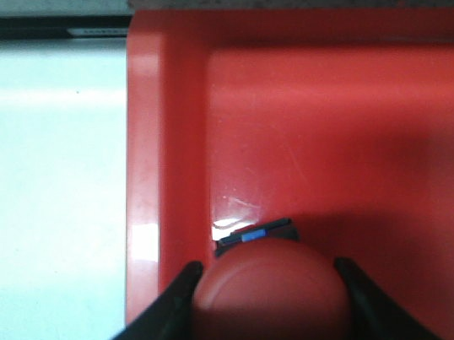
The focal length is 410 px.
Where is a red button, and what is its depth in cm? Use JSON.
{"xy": [270, 315], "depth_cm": 9.1}
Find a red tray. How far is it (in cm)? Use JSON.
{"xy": [380, 138], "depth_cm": 17.5}
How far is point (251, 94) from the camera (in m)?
0.18
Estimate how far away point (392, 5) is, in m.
0.16
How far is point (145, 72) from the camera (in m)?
0.15
